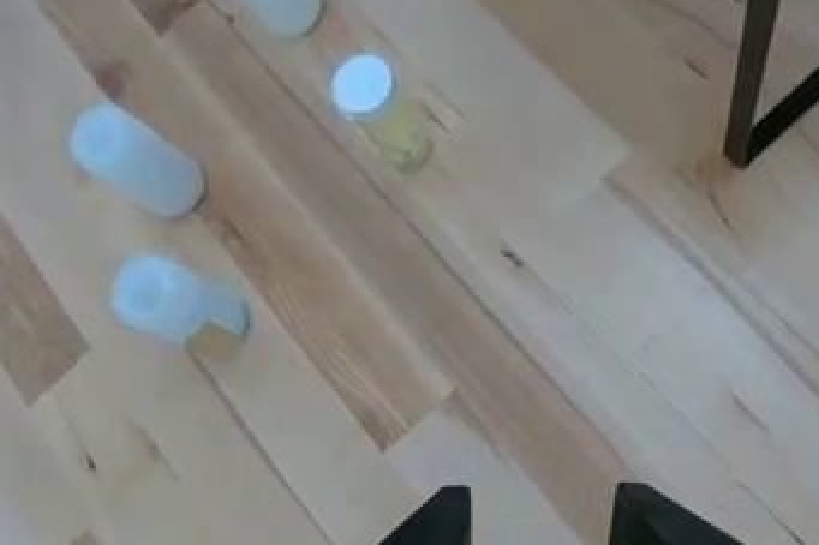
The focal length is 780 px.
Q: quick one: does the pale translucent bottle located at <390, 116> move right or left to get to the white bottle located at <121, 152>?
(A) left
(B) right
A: A
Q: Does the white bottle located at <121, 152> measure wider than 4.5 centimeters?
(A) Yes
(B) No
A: B
